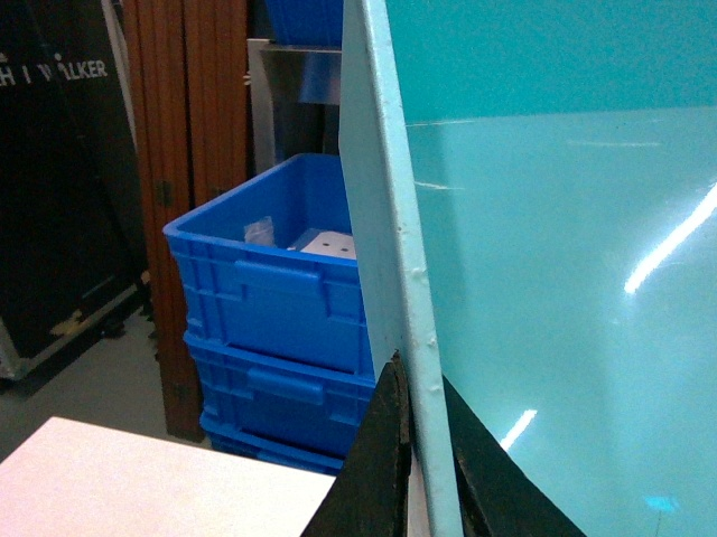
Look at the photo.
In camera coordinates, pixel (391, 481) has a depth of 6.6 cm.
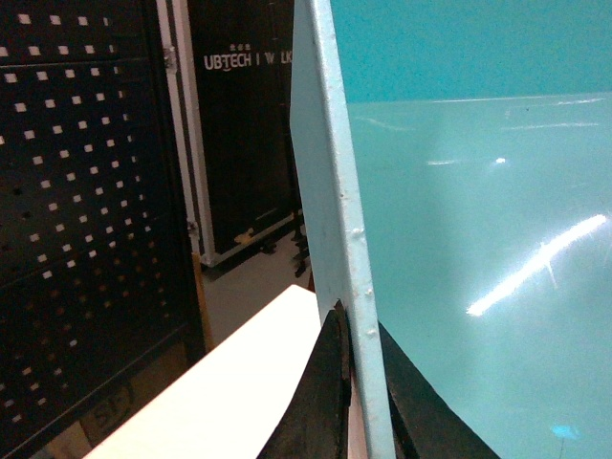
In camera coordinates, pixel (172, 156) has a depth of 72.0 cm.
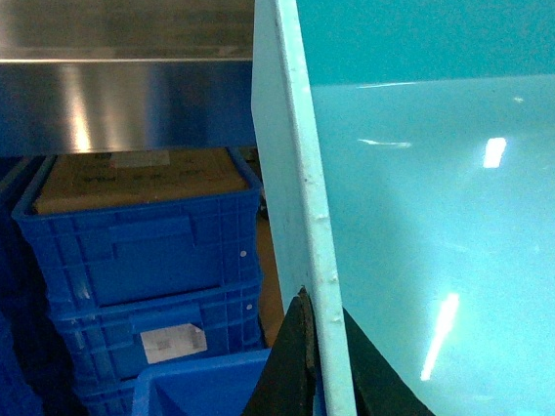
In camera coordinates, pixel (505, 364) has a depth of 16.5 cm.
